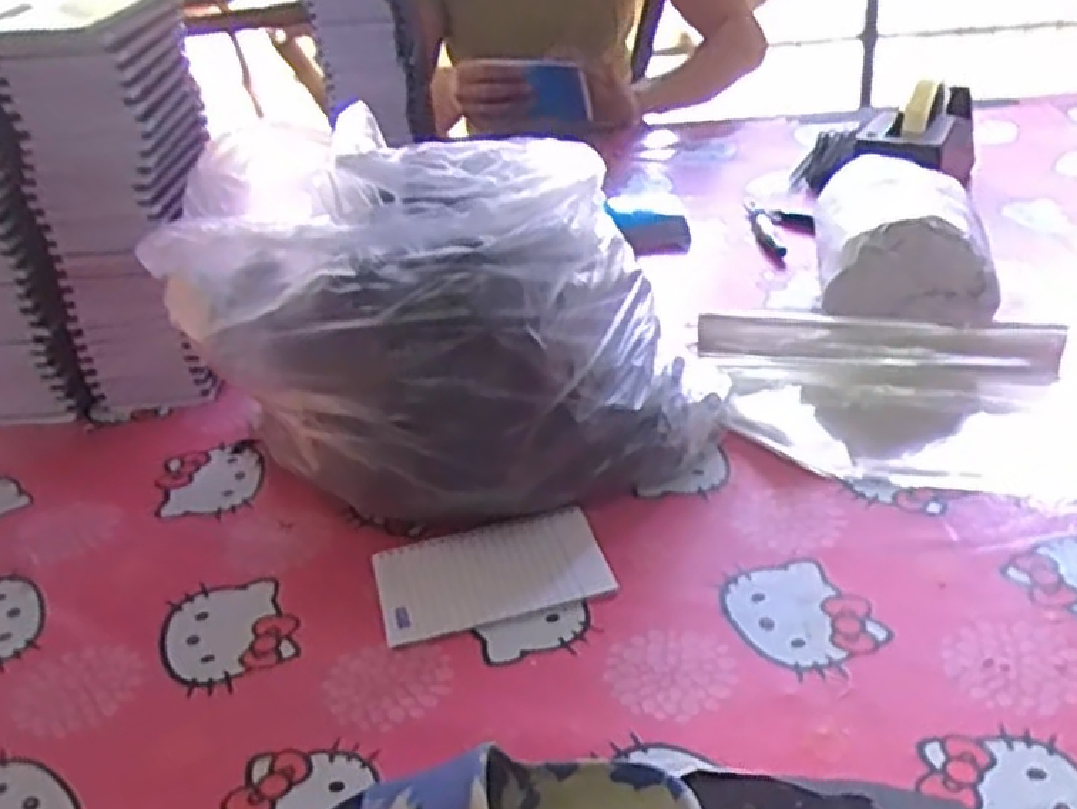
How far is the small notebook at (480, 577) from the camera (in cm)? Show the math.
Opposite edges: (378, 600), (599, 545)
Real span ≈ 13.4 cm
Apparent span = √((599 − 378)² + (600 − 545)²) = 228 px
Focal length ≈ 1020 px
Distance = focal length × real span / apparent span = 1020 × 13.4 / 228 = 59.9 cm
